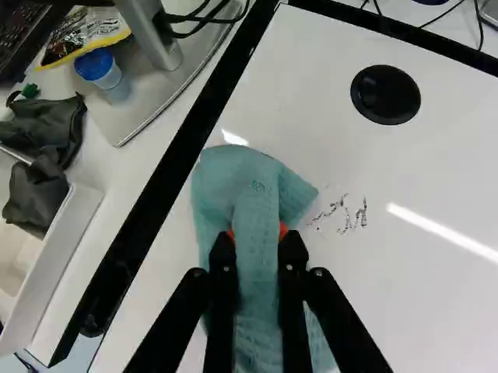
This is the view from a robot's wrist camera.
Question: Planning a pinch grasp on the black round cap: how wide is it? Round it.
Answer: About 4 inches.

Question: Depth reading at the black round cap? Round it.
Answer: About 9 inches.

